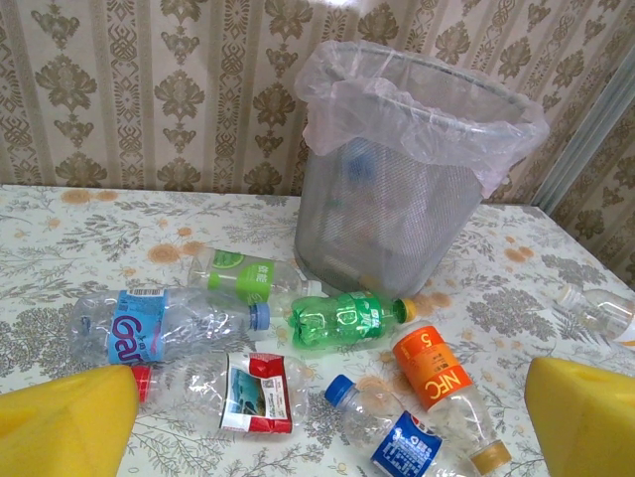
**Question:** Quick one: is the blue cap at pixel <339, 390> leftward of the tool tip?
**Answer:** no

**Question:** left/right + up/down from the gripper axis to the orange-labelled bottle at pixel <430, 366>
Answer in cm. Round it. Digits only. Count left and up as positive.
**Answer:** (-11, -23)

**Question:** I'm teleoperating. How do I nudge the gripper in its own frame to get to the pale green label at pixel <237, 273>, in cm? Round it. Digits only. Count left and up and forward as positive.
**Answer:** (+10, -16, +32)

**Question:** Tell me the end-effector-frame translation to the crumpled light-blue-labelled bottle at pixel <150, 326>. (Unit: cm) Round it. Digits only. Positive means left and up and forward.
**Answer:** (+17, -17, +24)

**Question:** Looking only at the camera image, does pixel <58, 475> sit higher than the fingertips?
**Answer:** no

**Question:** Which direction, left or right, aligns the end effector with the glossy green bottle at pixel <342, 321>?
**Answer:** right

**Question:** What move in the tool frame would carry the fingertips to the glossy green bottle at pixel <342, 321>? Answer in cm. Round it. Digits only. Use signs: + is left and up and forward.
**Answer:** (-2, -21, +29)

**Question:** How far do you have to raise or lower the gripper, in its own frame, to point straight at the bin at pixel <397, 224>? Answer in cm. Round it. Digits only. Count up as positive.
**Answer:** -10

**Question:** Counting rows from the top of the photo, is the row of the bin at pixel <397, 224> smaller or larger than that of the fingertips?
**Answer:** smaller

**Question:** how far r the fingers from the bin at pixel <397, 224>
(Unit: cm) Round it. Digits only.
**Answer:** 36

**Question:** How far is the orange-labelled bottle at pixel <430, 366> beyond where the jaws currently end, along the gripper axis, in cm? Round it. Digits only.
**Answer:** 24

